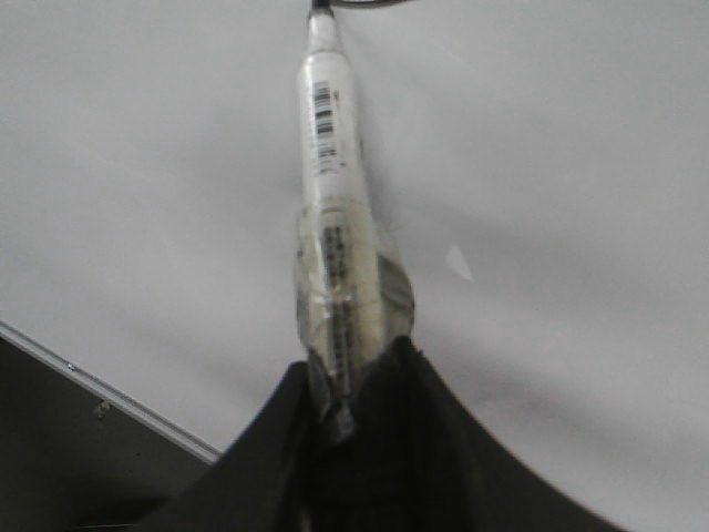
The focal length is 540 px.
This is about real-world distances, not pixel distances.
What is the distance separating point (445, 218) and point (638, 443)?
0.10 meters

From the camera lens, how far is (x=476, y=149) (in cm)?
16.3

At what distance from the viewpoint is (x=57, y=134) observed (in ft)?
0.74

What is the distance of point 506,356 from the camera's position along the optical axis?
18.9cm

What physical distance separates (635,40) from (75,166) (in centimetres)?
21.0

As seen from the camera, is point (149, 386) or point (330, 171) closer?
point (330, 171)

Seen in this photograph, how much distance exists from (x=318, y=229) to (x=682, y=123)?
0.315ft

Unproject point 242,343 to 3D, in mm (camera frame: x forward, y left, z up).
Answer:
(251, 50, -41)

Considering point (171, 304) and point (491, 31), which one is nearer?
point (491, 31)

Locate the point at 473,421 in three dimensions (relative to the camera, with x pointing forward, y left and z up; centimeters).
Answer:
(8.1, -1.8, -2.5)

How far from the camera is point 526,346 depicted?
0.606ft

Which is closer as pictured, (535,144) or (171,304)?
(535,144)

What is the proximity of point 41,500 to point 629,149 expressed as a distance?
46.21 inches

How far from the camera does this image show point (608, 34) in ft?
0.44

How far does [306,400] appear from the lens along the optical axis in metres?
0.10

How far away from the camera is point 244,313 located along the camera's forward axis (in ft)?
0.78

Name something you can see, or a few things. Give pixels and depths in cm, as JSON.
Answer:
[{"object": "whiteboard", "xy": [553, 167], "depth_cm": 15.6}, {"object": "marker", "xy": [330, 188], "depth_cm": 11.7}]

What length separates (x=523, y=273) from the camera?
0.17 metres
